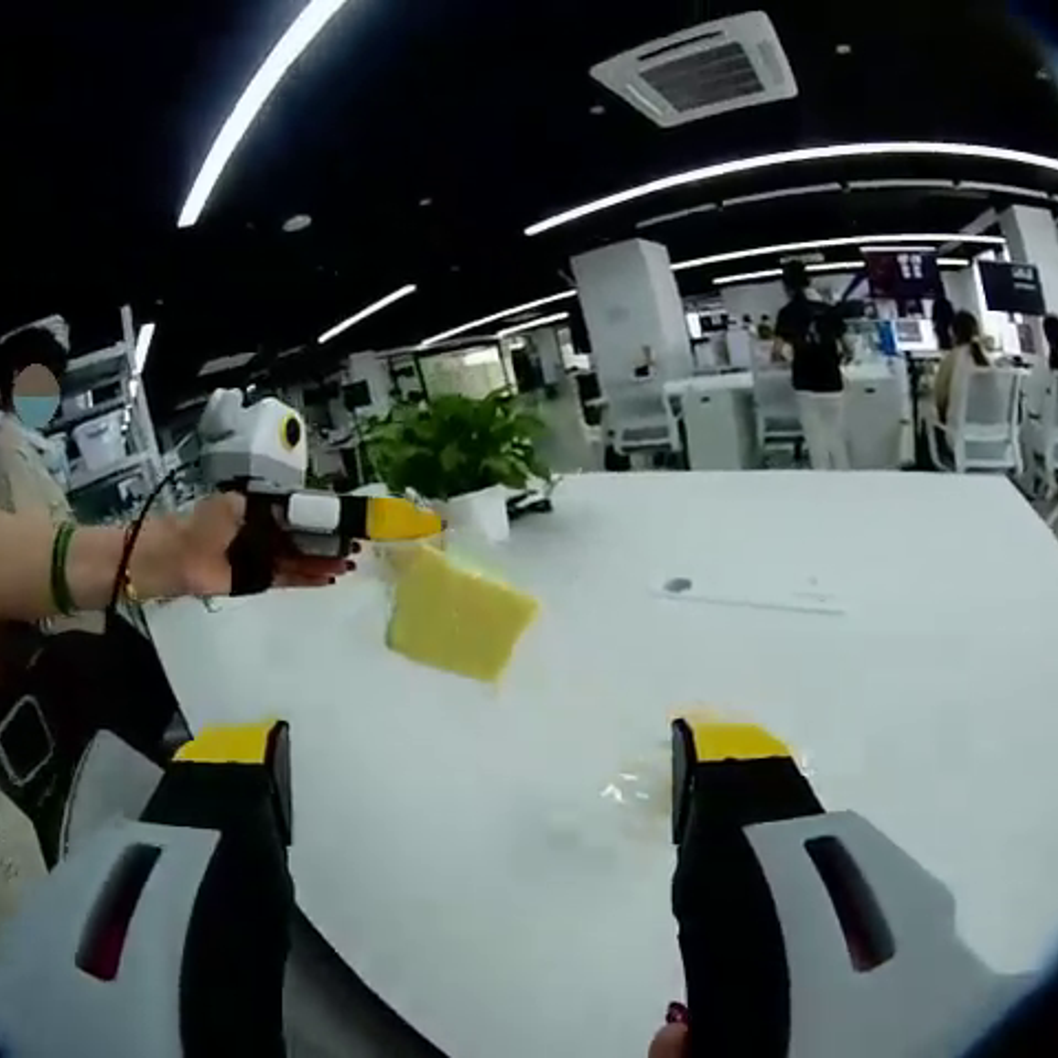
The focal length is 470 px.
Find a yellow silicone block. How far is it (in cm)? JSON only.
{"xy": [459, 622], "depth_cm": 28.9}
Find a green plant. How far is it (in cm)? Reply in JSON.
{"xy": [448, 446], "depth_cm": 83.2}
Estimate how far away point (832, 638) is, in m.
0.404
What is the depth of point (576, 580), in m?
0.730
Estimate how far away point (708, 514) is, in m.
0.834
